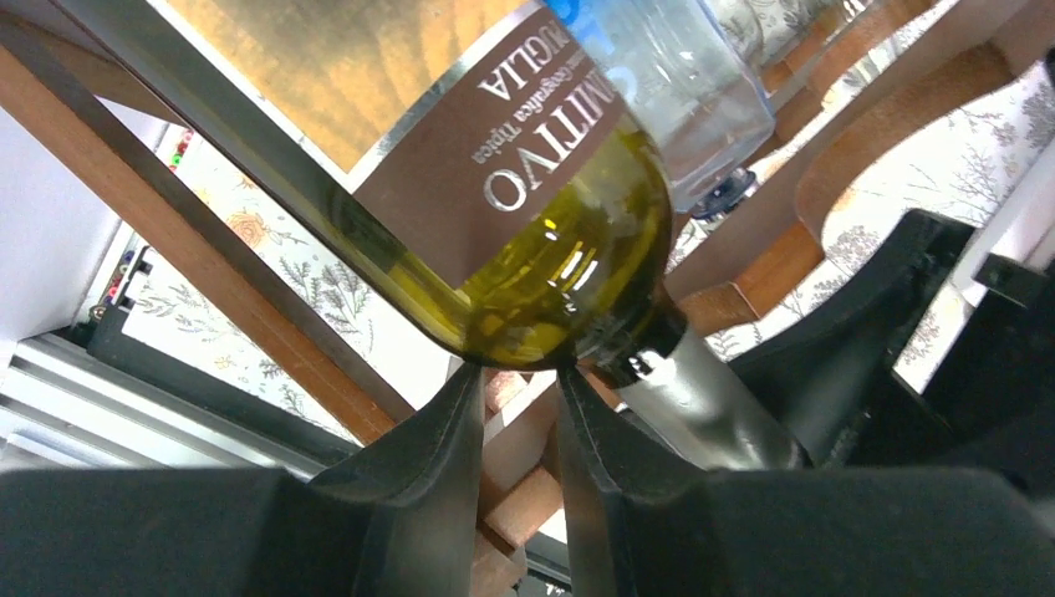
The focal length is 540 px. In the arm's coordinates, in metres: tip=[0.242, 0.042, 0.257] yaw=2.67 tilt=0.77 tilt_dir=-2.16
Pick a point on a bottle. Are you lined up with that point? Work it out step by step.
Bottle: at (493, 214)
Where the gripper would land if lowered vertically: (489, 292)
Gap right in the picture ≈ -0.009 m
Gap up in the picture ≈ 0.040 m
Picture right, in the arm's axes = (cos(yaw), sin(yaw)) = (cos(2.67), sin(2.67)) = (-0.891, 0.454)
Picture up, in the arm's axes = (-sin(yaw), cos(yaw)) = (-0.454, -0.891)
Move = gap right × picture right + gap up × picture up = -0.009 × (-0.891, 0.454) + 0.040 × (-0.454, -0.891) = (-0.010, -0.040) m
New position = tip + move = (0.242, 0.042) + (-0.010, -0.040) = (0.232, 0.002) m
Distance to move = √((-0.010)² + (-0.040)²) = 0.041 m
Lined up (within 0.02 m)? 0.041 ≥ 0.02, so no
